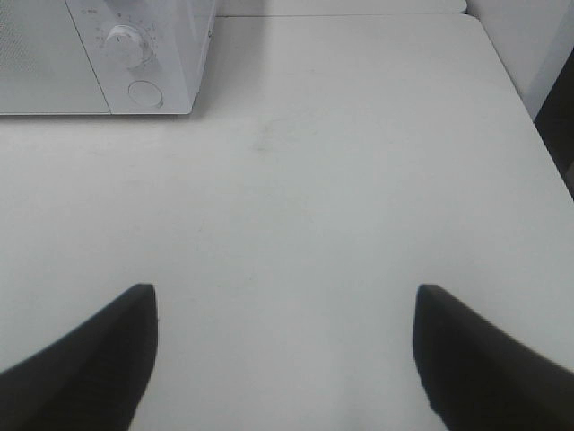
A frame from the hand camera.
At what distance from the camera does point (404,398) appear? Roughly is fine. Reply in plain English.
The depth of point (404,398) is 329 mm.

Roughly how far is point (548,418) from point (312,406) in the actual scene? Roughly is fine. Reply in plain English.
The segment joining point (548,418) and point (312,406) has a length of 288 mm.

Which is at less depth: point (226,346) or point (128,328)? Reply in plain English.
Point (226,346) and point (128,328) differ in depth, and the closer of them is point (128,328).

Work out how far point (312,406) is from the camera's viewpoint. Roughly is fine. Reply in plain English.
The range from the camera to point (312,406) is 328 mm.

Now determine: point (548,418) or point (78,224), which is farther from the camera? Reply in plain English.
Depth comparison of point (548,418) and point (78,224): the farther is point (78,224).

Where along the depth axis is point (291,170), counting from the camera? Roughly is fine. Reply in plain English.
Point (291,170) lies at roughly 480 mm from the camera.

